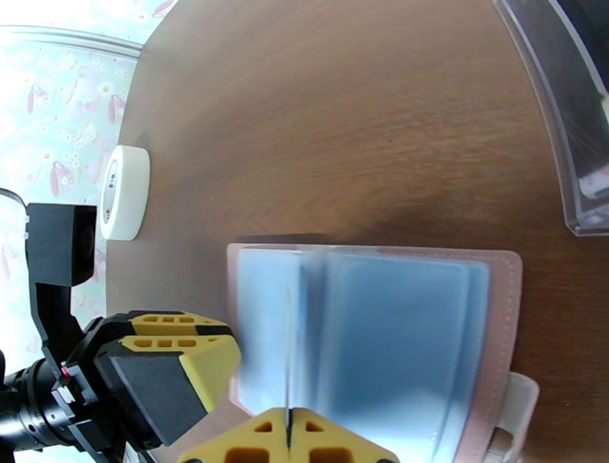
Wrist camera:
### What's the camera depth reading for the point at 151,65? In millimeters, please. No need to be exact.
That's 384 millimeters.

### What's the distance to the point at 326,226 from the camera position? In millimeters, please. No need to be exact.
It's about 149 millimeters away.

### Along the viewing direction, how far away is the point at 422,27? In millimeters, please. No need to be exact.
Somewhere near 110 millimeters.

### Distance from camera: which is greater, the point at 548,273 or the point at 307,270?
That's the point at 307,270.

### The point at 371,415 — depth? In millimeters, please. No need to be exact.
Around 123 millimeters.

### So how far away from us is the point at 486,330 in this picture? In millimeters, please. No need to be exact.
I'd estimate 95 millimeters.

